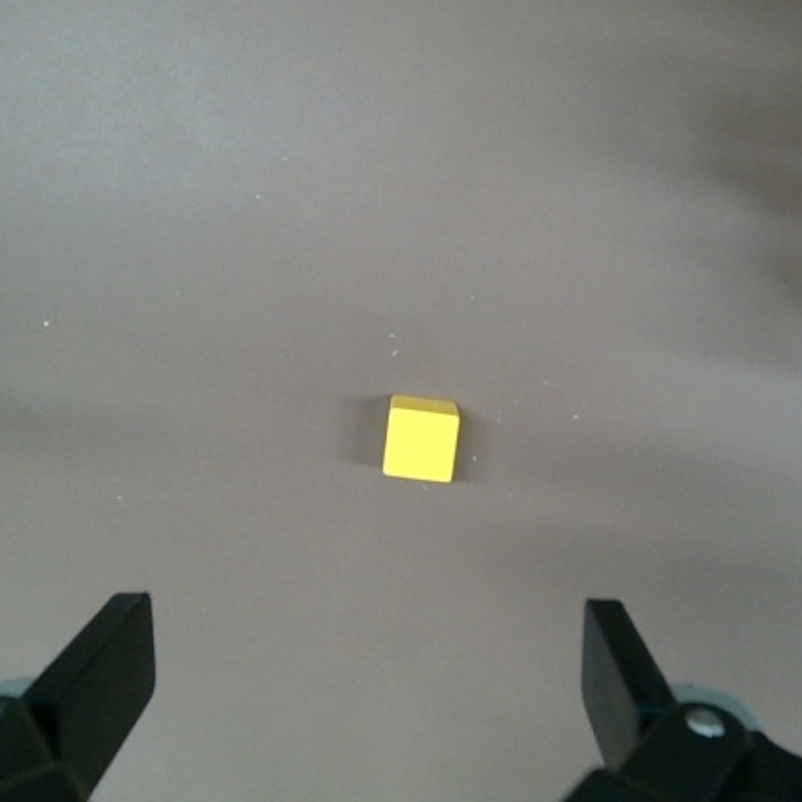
What forward advance puts the fingertips level with the yellow block seen at (421, 433) (mm)? No need to be exact.

Looks like 359 mm.

How far does the yellow block seen at (421, 433) sit to either side of the jaws (mm)? No need to be exact.

Best guess: 13 mm to the right.

